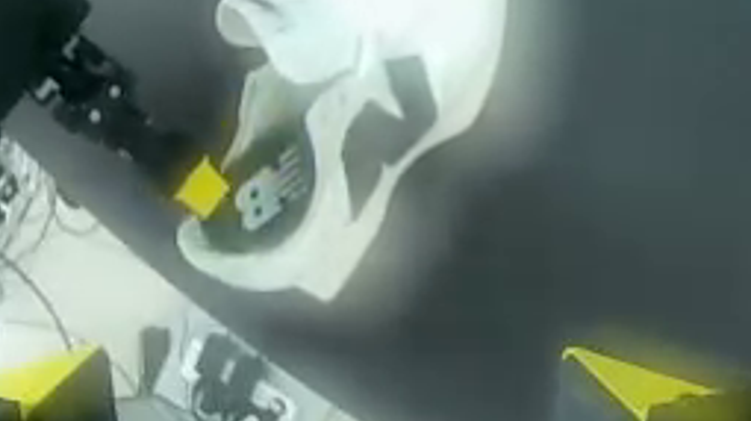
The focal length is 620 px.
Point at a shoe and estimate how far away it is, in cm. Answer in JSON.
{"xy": [378, 66], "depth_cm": 36.0}
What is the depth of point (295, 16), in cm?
32.0
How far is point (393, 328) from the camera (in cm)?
40.7
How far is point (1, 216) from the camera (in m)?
1.78
